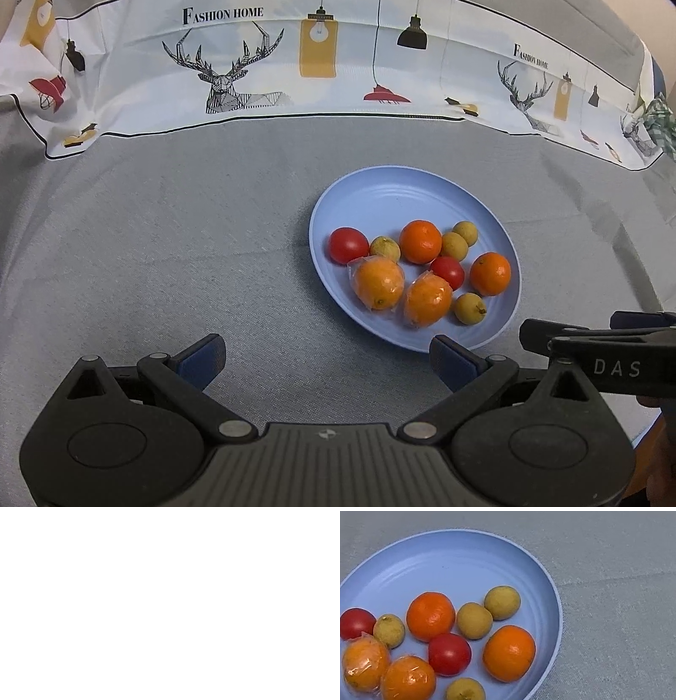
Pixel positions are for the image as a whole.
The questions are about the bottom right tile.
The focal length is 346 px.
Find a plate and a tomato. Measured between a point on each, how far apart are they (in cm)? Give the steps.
Plate: pixel (457, 554), depth ≈ 30.1 cm
Tomato: pixel (450, 654), depth ≈ 23.4 cm
Gap in the image plane ≈ 9.1 cm
Depth gap = 30.1 - 23.4 = 6.7 cm
Straight-line distance = √(gap in the image plane² + depth gap²) = √(9.1² + 6.7²) = 11.3 cm
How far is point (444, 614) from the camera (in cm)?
24.9
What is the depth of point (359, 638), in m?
0.228
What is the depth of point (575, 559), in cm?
31.7
